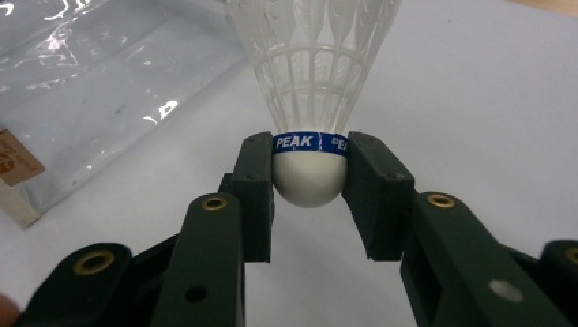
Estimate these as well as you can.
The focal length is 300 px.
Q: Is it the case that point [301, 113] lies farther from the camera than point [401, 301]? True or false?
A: False
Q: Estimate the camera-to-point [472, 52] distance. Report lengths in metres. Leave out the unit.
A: 0.227
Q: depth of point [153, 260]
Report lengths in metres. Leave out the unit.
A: 0.068
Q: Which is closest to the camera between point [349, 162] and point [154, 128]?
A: point [349, 162]
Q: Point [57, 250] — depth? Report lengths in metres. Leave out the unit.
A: 0.168
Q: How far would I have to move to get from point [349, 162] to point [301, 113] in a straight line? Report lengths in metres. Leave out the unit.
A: 0.024
